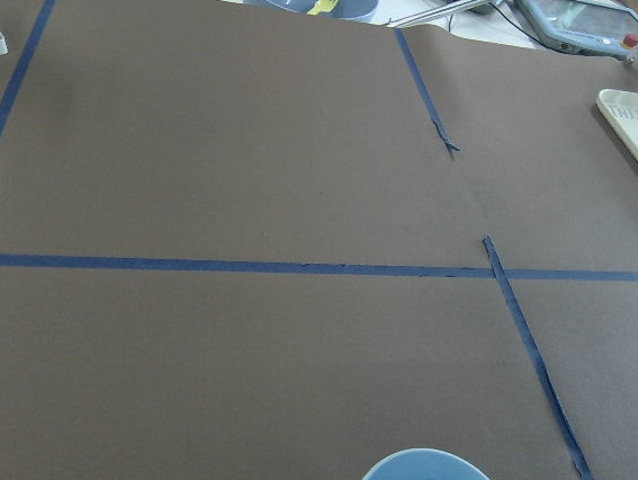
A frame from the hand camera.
farther one between the spot at (439, 238) and the spot at (459, 149): The spot at (459, 149).
farther one between the spot at (383, 263) and the spot at (448, 24): The spot at (448, 24).
farther one between the spot at (110, 412) and the spot at (73, 110): The spot at (73, 110).
